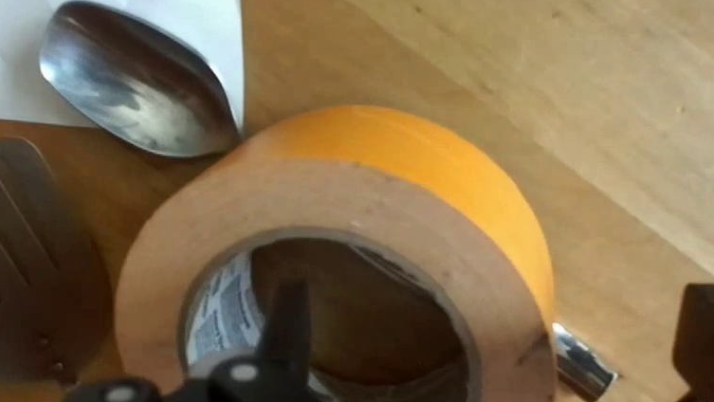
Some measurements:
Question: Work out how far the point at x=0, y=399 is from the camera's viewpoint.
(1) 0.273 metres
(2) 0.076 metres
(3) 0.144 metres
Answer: 1

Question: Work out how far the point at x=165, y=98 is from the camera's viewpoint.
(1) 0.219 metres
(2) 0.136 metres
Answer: 1

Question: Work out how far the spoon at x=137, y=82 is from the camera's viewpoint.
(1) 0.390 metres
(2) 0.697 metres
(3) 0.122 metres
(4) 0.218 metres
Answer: 4

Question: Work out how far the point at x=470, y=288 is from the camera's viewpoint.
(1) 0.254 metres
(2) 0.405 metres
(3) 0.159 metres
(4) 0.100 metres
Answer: 3

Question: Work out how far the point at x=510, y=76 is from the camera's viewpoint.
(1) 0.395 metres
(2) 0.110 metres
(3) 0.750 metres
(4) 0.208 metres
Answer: 4

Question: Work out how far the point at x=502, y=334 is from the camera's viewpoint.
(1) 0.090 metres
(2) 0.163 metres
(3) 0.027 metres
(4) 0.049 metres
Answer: 2

